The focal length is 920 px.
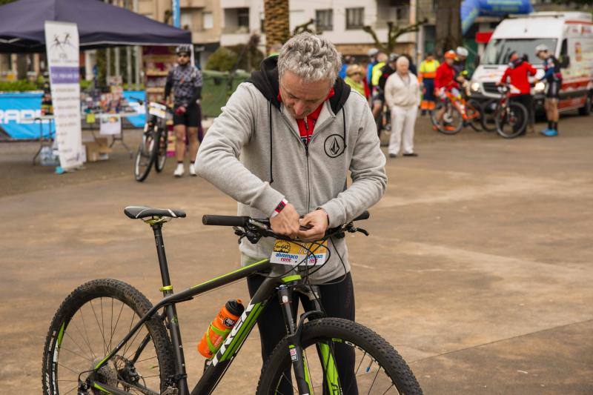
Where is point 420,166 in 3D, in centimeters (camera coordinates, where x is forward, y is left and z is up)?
(1362, -184, 46)

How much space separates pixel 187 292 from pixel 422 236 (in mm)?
5300

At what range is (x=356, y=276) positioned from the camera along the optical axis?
683 centimetres

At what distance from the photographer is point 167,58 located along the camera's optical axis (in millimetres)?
17281

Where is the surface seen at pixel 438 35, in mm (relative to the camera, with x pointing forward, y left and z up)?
(26031, -4027, 4585)

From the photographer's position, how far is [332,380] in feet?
9.91

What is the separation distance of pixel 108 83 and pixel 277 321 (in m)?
13.5

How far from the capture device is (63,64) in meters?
14.0

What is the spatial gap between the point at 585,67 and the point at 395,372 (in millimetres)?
22076

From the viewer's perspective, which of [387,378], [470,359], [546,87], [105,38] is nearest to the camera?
[387,378]

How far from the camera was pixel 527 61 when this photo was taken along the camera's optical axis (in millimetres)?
20109

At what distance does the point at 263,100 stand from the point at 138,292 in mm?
937

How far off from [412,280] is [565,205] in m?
3.97

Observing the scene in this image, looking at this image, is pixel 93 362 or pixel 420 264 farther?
pixel 420 264

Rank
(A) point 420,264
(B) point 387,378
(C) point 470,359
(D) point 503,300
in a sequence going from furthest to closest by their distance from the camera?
(A) point 420,264, (D) point 503,300, (C) point 470,359, (B) point 387,378

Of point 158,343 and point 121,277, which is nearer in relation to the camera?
point 158,343

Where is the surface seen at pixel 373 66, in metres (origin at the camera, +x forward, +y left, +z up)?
(20.94, -1.75, 2.99)

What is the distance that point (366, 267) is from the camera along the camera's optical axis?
7141 millimetres

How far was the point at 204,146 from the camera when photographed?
3121mm

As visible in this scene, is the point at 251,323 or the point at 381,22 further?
the point at 381,22

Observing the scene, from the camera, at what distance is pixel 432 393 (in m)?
4.43

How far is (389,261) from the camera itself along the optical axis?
7.35 metres

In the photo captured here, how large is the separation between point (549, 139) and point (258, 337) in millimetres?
13705
